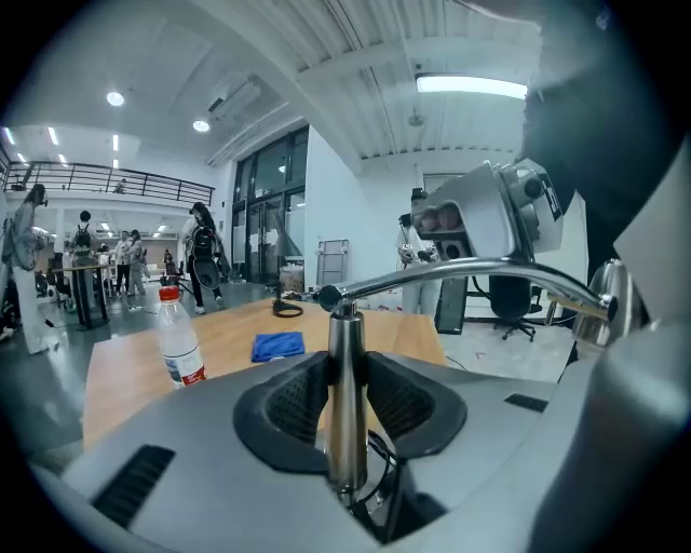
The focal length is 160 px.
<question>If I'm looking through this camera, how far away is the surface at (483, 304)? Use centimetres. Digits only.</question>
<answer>238</answer>
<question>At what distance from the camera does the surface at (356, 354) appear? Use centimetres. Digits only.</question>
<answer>9</answer>
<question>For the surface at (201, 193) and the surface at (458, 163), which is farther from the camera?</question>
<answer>surface at (201, 193)</answer>
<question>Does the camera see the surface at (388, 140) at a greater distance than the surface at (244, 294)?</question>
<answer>No</answer>
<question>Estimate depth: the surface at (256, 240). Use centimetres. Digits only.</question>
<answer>425</answer>
